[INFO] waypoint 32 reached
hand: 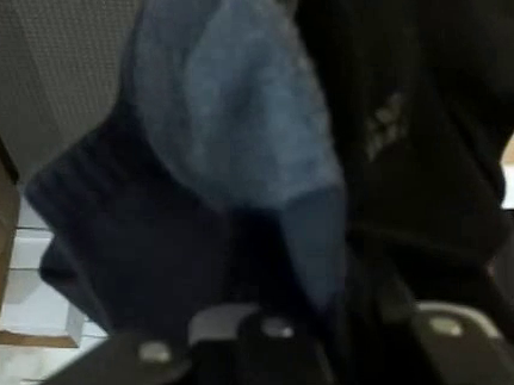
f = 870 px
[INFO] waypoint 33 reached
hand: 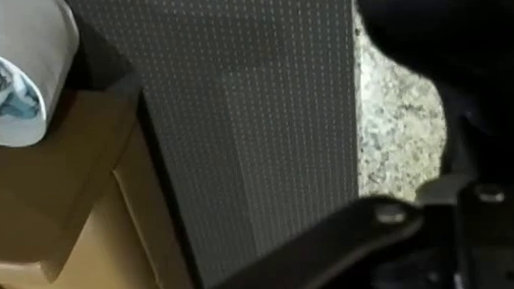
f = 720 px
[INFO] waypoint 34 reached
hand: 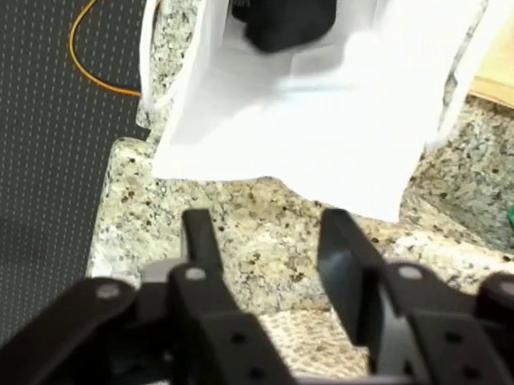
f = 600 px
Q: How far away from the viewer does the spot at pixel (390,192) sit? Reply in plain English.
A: From the viewpoint of this photo, the spot at pixel (390,192) is 35.0cm away.
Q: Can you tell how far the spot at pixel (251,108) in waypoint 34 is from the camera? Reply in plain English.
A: The picture puts the spot at pixel (251,108) in waypoint 34 at a depth of 45.9cm.
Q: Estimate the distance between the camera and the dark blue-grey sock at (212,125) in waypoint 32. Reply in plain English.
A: Seen from the camera, the dark blue-grey sock at (212,125) in waypoint 32 lies at a depth of 14.0cm.
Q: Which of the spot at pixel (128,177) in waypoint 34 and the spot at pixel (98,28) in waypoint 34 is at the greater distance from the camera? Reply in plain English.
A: Looking at the spot at pixel (128,177) in waypoint 34 and the spot at pixel (98,28) in waypoint 34, the one further back is the spot at pixel (98,28) in waypoint 34.
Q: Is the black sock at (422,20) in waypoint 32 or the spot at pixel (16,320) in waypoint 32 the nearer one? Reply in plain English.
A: The black sock at (422,20) in waypoint 32 and the spot at pixel (16,320) in waypoint 32 differ in depth, and the closer of them is the black sock at (422,20) in waypoint 32.
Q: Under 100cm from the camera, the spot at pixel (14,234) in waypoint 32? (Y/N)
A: N
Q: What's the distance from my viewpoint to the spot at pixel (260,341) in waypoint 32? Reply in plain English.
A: The camera sees the spot at pixel (260,341) in waypoint 32 at a depth of 12.6cm.
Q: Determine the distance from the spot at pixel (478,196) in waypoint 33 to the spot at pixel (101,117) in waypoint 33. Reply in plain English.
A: From the spot at pixel (478,196) in waypoint 33 to the spot at pixel (101,117) in waypoint 33 it is 212.2cm.
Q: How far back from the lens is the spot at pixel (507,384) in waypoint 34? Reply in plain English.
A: The picture puts the spot at pixel (507,384) in waypoint 34 at a depth of 9.2cm.
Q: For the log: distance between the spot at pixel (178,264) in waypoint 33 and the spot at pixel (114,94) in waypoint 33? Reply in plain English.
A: From the spot at pixel (178,264) in waypoint 33 to the spot at pixel (114,94) in waypoint 33 it is 76.5cm.
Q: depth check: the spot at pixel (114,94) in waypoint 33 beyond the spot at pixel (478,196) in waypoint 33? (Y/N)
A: Y
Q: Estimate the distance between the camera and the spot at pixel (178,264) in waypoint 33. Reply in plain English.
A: The picture puts the spot at pixel (178,264) in waypoint 33 at a depth of 272.9cm.
